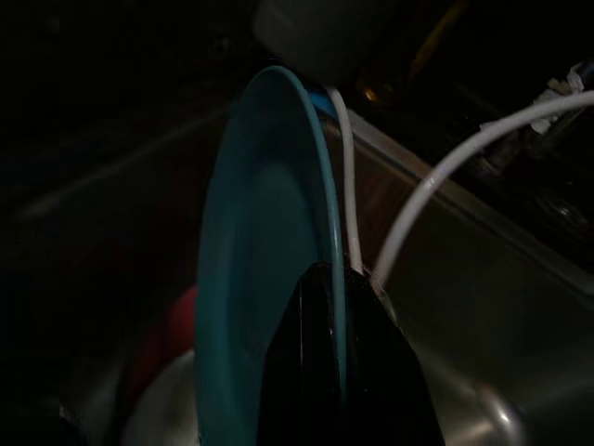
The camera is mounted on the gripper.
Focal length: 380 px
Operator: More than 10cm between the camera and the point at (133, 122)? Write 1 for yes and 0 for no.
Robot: 1
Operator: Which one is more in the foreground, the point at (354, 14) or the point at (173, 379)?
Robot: The point at (173, 379)
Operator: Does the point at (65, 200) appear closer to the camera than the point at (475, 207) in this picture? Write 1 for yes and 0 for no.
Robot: 1
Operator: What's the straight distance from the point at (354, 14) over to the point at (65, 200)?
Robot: 27.3cm
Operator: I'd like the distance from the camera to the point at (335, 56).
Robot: 34.1cm
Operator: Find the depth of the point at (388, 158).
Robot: 37.9cm
